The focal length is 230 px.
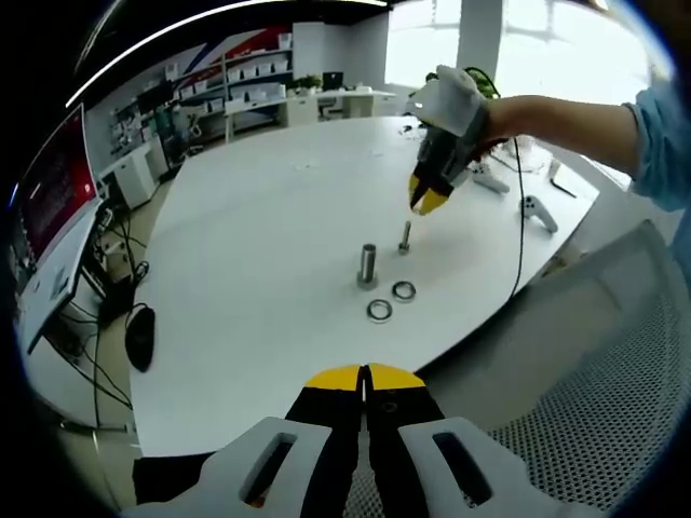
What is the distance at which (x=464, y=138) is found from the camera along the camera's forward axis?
216 millimetres

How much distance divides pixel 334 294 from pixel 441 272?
17.4 cm

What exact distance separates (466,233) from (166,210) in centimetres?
81.7

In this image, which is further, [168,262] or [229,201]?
[229,201]

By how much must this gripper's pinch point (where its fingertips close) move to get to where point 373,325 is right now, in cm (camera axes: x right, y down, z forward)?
(2.1, 3.4, 16.7)

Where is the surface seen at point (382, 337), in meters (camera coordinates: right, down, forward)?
(0.031, 0.098, 0.280)

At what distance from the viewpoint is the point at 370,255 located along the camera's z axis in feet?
0.96

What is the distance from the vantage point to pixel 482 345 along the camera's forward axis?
26.7 centimetres

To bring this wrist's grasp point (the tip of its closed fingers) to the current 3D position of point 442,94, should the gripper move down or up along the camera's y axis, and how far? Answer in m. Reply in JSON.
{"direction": "up", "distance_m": 0.221}

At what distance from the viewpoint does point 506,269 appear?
359 mm

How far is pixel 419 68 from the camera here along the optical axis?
8.865ft

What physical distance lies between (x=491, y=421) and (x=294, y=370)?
0.25 meters

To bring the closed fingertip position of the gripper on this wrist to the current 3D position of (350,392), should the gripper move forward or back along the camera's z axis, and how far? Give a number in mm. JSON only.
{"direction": "back", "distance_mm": 44}

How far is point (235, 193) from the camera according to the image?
1.742ft

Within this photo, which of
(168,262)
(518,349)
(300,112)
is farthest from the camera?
(300,112)

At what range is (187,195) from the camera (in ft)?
1.81

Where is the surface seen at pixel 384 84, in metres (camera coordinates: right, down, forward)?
(0.505, -3.405, 3.428)

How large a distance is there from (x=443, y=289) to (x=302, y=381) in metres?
0.24

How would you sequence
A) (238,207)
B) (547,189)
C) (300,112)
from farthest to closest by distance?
(300,112) → (547,189) → (238,207)

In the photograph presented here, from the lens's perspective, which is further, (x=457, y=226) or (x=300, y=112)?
(x=300, y=112)

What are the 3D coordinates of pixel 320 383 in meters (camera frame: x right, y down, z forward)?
(-0.016, 0.052, 0.086)

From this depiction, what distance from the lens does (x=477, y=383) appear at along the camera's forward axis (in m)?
0.23

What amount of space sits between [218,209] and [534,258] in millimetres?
741

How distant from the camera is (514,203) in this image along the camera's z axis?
0.53 m

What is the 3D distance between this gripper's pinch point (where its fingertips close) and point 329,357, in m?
0.15

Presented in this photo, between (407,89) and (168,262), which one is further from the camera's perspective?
(407,89)

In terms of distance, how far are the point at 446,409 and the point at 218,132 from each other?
6.18 metres
